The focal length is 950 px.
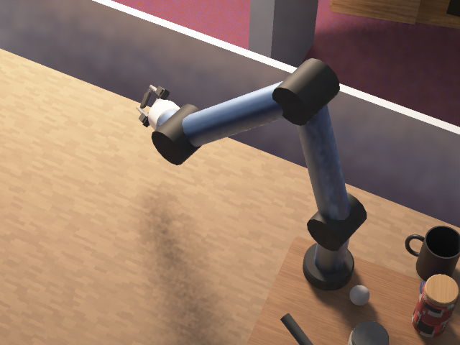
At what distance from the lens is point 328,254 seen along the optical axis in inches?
77.77

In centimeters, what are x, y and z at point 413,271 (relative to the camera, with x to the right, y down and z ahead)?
(40.2, 21.6, 208.8)

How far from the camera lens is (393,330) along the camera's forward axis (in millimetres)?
2004

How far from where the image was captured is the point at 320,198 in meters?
1.85

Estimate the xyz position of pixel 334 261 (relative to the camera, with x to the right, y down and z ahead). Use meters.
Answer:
(0.219, 0.187, 1.999)

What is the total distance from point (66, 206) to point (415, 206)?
2.878ft

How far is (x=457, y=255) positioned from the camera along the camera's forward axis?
1.99m

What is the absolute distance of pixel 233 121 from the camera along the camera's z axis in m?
1.77

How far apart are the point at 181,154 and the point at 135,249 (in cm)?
36.2

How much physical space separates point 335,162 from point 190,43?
676 millimetres

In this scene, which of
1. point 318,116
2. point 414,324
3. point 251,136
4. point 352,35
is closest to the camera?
point 318,116

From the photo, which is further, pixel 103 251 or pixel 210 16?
pixel 210 16

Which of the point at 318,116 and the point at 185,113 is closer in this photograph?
the point at 318,116

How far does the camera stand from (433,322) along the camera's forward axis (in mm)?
1935

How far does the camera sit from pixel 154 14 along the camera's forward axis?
3.49 metres

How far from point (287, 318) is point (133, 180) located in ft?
1.80

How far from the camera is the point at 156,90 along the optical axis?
6.865ft
